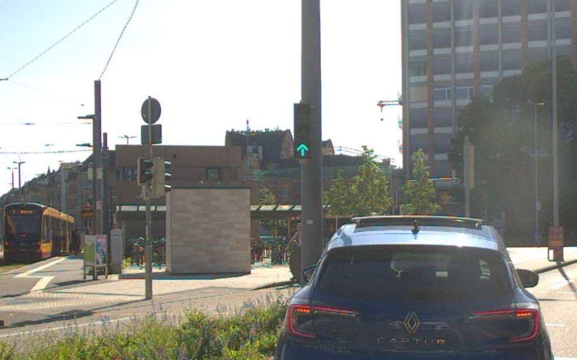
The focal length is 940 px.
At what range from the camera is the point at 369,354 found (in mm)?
5330

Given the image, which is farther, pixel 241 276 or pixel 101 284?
pixel 241 276

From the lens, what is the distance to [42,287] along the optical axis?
2570 centimetres

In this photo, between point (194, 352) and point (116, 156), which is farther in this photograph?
point (116, 156)

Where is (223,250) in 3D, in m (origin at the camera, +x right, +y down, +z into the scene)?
(-2.21, 2.34, 32.61)

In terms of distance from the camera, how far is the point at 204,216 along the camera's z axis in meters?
32.6

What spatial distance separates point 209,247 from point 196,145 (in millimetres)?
38359

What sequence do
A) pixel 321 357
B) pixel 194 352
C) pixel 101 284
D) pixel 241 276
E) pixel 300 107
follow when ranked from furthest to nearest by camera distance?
pixel 241 276, pixel 101 284, pixel 300 107, pixel 194 352, pixel 321 357

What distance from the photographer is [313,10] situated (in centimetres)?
1453

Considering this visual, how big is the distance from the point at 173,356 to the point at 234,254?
76.1 feet

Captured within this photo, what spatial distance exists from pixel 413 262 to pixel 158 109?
1787cm

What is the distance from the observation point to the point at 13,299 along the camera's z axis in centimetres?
2280

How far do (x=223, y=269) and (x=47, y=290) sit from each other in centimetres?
856

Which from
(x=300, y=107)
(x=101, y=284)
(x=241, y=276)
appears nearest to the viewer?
(x=300, y=107)

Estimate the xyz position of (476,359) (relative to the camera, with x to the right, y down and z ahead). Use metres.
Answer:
(1.06, 0.96, 5.19)

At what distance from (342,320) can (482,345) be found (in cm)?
81

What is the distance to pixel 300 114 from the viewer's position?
46.4 ft

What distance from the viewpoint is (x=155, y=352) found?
29.3 ft

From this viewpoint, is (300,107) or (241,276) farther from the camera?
(241,276)

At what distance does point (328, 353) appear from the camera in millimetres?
5380

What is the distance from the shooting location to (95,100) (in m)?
37.6

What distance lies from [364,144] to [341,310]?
4716 centimetres

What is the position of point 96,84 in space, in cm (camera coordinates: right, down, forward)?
(-742, -353, 3762)
